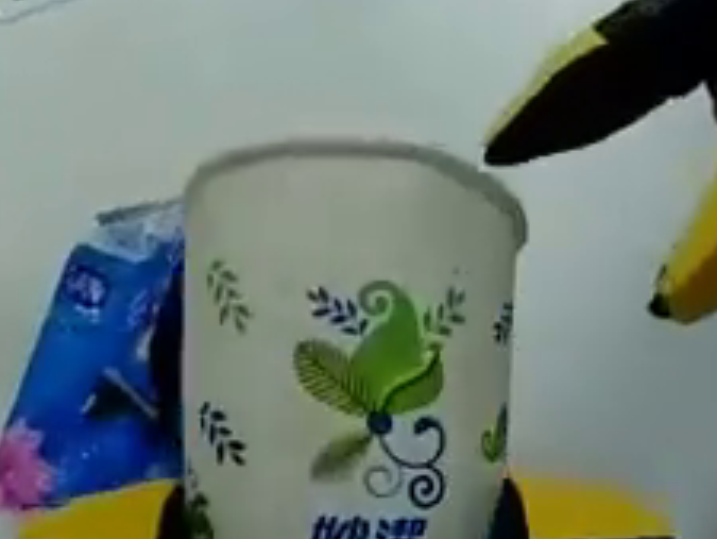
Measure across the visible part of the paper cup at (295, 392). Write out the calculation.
Real size ≈ 5.3 cm
Edge pixels: (182, 390), (504, 396)
Size in the image = √((504 − 182)² + (396 − 390)²) = 322 px
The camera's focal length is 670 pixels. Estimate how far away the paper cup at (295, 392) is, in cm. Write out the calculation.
Depth = focal length × real size / size in the image = 670 × 5.3 / 322 = 11.0 cm
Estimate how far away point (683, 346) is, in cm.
27.4
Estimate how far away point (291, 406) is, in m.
0.096
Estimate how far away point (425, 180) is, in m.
0.108
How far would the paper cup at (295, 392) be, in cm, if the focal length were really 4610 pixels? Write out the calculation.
Depth = focal length × real size / size in the image = 4610 × 5.3 / 322 = 75.9 cm
